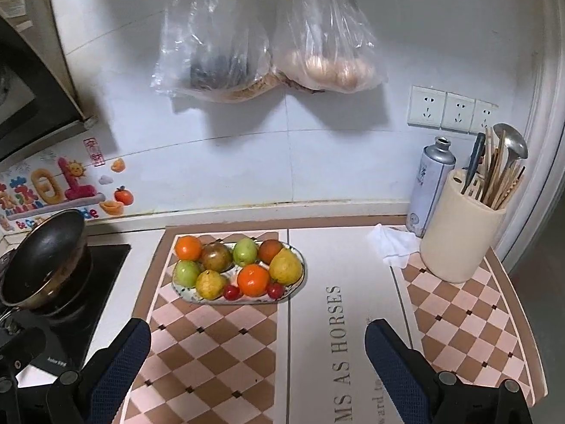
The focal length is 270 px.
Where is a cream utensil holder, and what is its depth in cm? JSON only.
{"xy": [460, 233], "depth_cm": 39.4}
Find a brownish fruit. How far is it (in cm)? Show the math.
Location: (216, 257)
Opposite edges: (202, 262), (230, 252)
Size in the image = sqrt((230 - 202)^2 + (262 - 252)^2) = 30 px
Real size: about 6.2 cm
Depth = focal length * real size / size in the image = 270 * 6.2 / 30 = 55.8 cm
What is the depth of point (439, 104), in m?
0.411
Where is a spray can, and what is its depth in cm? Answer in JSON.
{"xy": [439, 162], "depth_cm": 43.2}
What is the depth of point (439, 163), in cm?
43.2
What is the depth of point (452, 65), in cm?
34.1
